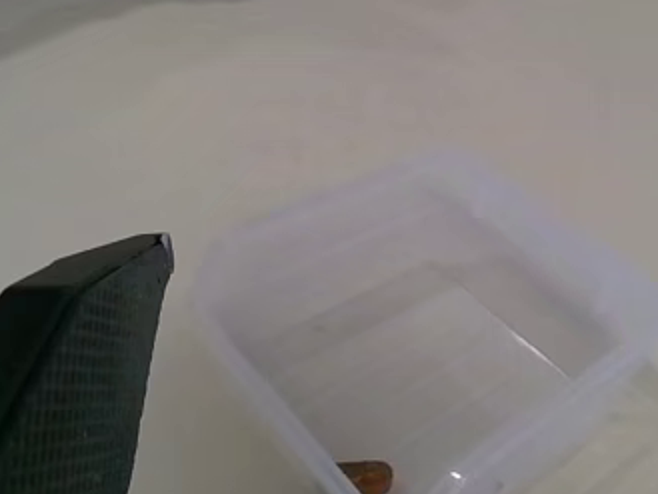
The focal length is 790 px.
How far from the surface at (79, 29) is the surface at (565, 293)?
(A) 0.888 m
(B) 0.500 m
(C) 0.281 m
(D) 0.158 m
(C)
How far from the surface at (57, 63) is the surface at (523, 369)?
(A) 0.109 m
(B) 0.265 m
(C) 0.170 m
(B)
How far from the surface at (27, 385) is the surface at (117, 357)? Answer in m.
0.019 m
